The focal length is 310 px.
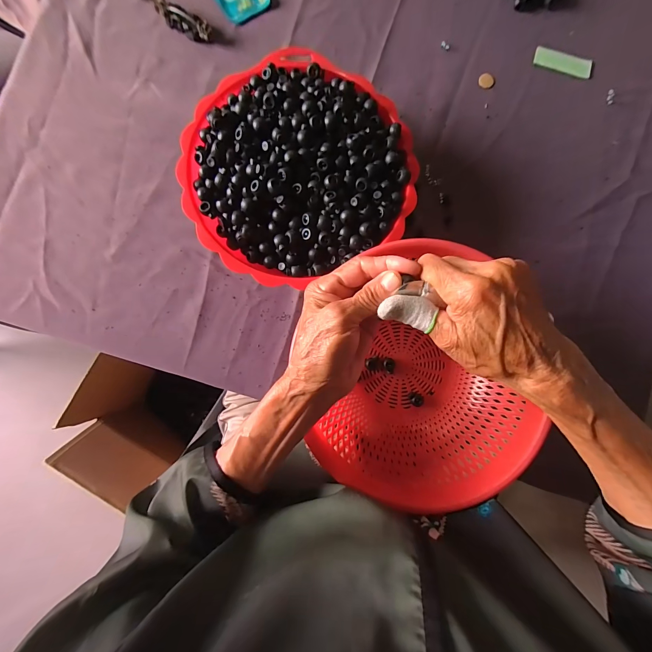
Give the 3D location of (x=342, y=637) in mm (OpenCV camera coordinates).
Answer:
(9, 157, 162)

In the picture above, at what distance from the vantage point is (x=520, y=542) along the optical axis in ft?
0.819

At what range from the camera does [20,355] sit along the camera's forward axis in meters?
0.977

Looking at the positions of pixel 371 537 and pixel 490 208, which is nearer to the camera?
pixel 371 537

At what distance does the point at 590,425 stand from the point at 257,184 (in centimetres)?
33.2

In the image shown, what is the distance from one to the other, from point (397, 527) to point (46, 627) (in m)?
0.222

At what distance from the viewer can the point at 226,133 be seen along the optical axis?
315 mm

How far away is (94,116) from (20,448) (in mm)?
1223

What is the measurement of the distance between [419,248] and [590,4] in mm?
469

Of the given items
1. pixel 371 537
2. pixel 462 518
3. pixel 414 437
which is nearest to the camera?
pixel 371 537

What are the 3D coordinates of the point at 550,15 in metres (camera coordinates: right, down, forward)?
(0.311, -0.431, 0.404)

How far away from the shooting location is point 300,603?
0.176 metres

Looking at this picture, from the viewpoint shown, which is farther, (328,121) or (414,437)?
(414,437)

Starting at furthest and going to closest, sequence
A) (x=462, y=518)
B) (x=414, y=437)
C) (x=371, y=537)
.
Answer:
(x=414, y=437) → (x=462, y=518) → (x=371, y=537)

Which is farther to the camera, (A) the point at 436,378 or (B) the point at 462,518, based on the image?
(A) the point at 436,378

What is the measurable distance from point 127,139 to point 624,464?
0.591 meters

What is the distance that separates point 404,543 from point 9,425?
1.355 meters

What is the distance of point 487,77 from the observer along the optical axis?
0.400m

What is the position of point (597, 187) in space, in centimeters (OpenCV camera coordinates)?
(36.9, -18.8, 40.3)

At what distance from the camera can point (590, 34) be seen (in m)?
0.407

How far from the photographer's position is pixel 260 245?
33.2 centimetres

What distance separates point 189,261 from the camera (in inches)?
15.41

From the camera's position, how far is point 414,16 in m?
0.401
